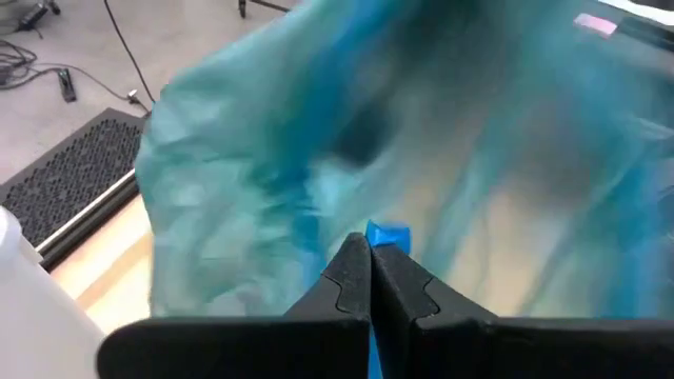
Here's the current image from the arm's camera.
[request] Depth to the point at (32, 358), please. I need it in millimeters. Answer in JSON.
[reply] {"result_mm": 168}
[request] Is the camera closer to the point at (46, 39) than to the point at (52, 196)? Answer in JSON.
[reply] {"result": false}
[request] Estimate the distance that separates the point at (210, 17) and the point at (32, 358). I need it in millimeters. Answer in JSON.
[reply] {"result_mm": 2869}
